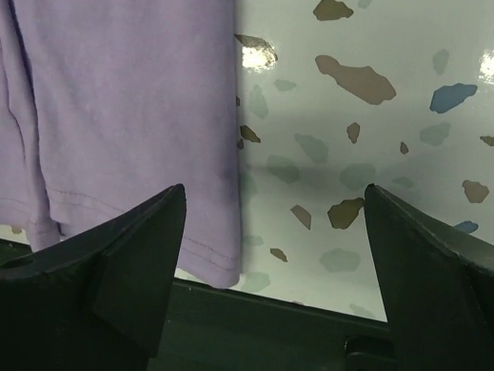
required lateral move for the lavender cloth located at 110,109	left
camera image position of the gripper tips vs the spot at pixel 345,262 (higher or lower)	higher
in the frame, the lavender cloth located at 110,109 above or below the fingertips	above
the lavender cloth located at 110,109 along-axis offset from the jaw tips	4 cm
